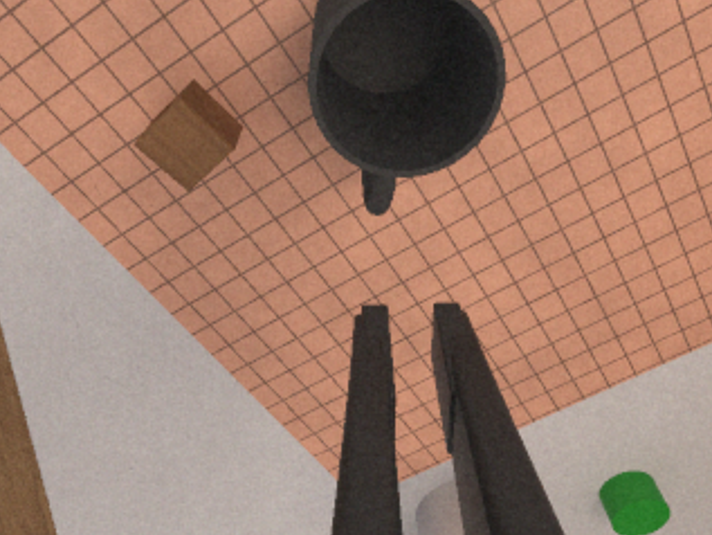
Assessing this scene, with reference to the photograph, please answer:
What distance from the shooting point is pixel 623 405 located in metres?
0.47

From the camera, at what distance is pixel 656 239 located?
1.261 feet

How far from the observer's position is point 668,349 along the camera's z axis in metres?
0.43

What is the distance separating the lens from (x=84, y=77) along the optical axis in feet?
1.04

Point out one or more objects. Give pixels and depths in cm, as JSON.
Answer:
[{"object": "cylinder", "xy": [634, 504], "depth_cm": 48.8}, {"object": "mug", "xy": [400, 70], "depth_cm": 31.6}, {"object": "block", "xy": [189, 135], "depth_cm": 29.9}]

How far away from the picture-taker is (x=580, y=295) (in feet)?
1.33

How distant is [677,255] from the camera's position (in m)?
0.39
